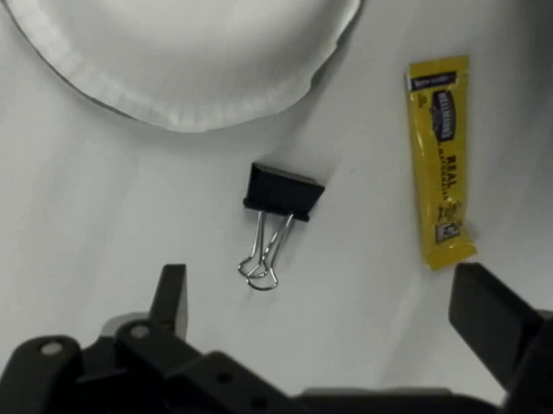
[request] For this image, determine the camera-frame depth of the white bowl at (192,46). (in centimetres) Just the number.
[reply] 16.4
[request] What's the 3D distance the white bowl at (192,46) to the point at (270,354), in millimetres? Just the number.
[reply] 164
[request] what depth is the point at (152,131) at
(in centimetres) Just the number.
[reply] 20.7
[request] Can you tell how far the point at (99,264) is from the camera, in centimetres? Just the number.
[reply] 21.4
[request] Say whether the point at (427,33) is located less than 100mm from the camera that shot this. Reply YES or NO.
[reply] NO
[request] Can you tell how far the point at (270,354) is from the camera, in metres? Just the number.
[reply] 0.260
